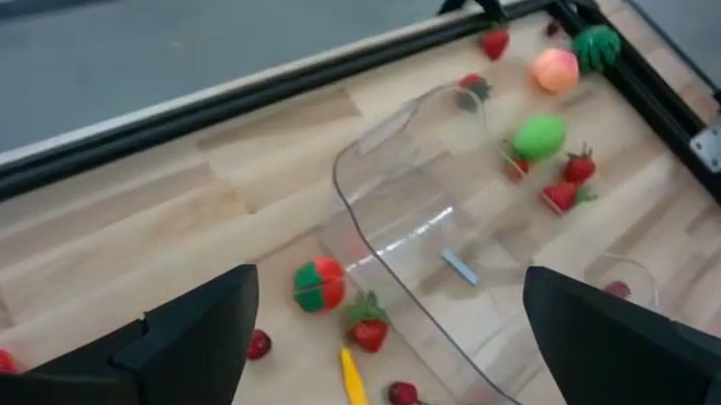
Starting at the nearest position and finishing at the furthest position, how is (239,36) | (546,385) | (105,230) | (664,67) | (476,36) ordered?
(105,230), (546,385), (476,36), (664,67), (239,36)

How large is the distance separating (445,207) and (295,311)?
19.0 cm

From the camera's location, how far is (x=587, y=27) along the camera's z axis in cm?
64.2

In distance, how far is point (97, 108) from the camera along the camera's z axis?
1.283 m

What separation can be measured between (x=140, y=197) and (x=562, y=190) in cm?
42.9

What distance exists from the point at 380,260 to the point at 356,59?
0.235m

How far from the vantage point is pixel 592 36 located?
1.924 ft

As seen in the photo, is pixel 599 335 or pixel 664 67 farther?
pixel 664 67

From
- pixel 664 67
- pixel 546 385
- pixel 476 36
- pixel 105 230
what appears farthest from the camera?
pixel 664 67

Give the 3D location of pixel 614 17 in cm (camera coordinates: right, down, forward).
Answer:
(41.5, -30.3, 70.9)

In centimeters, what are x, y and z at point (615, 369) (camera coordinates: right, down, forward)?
(4.5, 3.0, 7.6)

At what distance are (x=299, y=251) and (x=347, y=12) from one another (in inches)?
63.29

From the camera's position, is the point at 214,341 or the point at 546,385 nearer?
the point at 214,341

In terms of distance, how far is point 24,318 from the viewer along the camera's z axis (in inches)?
11.83

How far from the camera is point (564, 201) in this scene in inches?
18.80

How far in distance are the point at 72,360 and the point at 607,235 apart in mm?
550

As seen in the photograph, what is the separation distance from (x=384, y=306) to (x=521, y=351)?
5.55 inches

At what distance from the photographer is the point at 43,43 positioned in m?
1.330

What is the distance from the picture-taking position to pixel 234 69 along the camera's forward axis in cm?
148.1

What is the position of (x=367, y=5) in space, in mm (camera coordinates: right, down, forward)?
(26, -828, 1820)

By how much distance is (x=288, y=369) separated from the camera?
0.338 meters

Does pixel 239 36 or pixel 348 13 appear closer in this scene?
pixel 239 36

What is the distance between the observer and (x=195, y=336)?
0.235 feet
